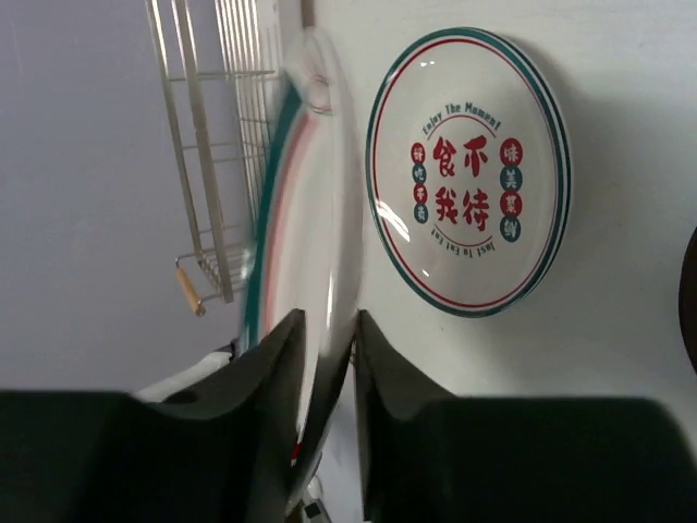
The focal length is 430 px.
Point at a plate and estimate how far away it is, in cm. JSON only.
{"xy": [468, 151], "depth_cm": 30.1}
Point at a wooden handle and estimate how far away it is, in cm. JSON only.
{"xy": [192, 296], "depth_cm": 55.3}
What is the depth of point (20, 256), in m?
0.738
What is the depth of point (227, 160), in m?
0.749
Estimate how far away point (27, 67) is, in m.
0.650
